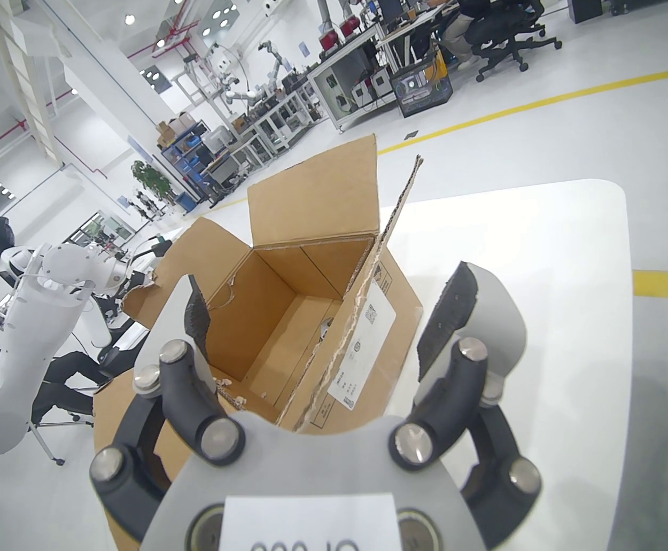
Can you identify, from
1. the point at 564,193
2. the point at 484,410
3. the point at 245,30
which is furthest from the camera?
the point at 245,30

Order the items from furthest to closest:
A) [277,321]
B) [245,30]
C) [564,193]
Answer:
1. [245,30]
2. [277,321]
3. [564,193]

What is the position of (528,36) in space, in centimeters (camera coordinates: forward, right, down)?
(223.2, 190.7, -232.3)

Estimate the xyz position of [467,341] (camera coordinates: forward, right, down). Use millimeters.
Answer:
(74, 38, 19)

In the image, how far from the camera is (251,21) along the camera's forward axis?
4732 mm

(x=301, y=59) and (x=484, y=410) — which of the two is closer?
(x=484, y=410)

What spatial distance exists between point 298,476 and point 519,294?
0.373 m

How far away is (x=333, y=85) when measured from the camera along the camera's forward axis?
3.267 meters

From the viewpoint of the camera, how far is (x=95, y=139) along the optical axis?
506.9cm

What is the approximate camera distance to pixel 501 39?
203.5 centimetres

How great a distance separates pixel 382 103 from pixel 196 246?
3399 millimetres

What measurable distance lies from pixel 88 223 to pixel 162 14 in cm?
469.2

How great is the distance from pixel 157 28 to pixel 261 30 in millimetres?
2277

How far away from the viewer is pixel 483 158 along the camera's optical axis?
61.16 inches

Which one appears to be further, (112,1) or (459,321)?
(112,1)

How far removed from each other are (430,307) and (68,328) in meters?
0.647

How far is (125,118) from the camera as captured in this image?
170.68 inches

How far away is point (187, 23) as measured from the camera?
5.015 m

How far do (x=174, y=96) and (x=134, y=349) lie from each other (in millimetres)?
6081

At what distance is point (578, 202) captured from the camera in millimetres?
360

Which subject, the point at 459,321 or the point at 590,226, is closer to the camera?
the point at 459,321

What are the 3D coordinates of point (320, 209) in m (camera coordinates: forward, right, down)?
(0.364, -0.022, -0.094)

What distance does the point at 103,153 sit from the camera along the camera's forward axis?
5232mm
